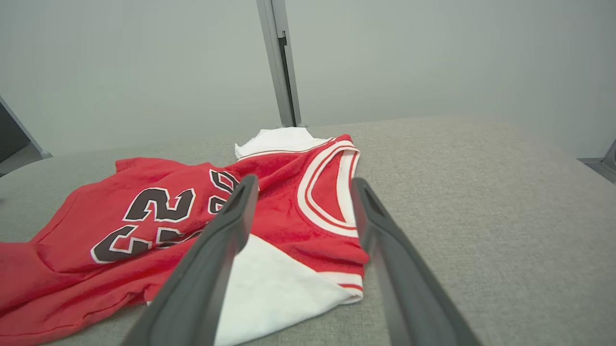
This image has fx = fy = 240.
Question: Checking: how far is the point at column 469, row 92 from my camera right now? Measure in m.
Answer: 0.632 m

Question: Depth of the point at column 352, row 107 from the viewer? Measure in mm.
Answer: 687 mm

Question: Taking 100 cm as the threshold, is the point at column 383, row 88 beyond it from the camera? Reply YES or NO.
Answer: NO

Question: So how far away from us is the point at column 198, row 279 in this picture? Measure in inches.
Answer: 2.4 in

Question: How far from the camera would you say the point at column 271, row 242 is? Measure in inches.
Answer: 8.1 in

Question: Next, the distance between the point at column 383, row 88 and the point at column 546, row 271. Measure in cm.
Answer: 57.2 cm

